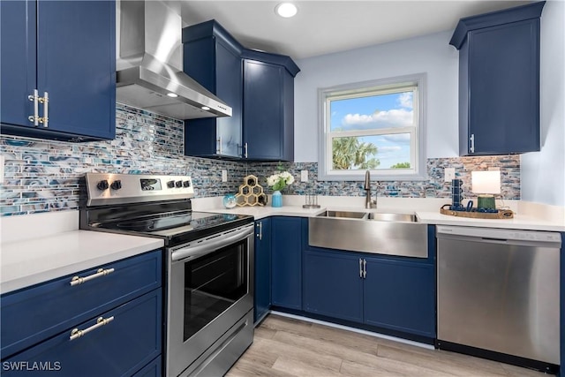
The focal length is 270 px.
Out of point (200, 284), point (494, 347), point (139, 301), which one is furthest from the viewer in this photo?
point (494, 347)

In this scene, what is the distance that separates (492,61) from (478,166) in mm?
830

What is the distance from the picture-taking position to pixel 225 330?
166 cm

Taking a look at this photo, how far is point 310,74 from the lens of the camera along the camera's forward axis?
2920 millimetres

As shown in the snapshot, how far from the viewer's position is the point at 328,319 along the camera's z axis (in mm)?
2240

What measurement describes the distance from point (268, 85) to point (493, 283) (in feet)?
7.85

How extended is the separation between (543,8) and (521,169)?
1.17 m

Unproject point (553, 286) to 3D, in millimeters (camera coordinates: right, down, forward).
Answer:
(1642, 595, 1626)

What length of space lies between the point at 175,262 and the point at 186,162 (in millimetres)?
1245

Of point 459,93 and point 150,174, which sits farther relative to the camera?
point 459,93

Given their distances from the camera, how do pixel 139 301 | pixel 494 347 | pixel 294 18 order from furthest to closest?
1. pixel 294 18
2. pixel 494 347
3. pixel 139 301

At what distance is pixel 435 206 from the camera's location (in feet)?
8.00

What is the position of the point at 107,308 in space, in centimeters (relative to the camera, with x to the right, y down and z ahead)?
(-67, 46, 103)

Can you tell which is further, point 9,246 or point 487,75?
point 487,75

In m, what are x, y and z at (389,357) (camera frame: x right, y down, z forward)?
(0.73, 1.15, 1.83)

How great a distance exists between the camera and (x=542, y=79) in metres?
1.91

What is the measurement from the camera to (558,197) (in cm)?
170

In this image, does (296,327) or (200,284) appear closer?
(200,284)

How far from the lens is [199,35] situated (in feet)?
7.12

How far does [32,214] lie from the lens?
4.41 feet

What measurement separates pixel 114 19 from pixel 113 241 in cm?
115

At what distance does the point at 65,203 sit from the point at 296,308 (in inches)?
71.3

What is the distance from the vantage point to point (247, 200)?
2.78 metres
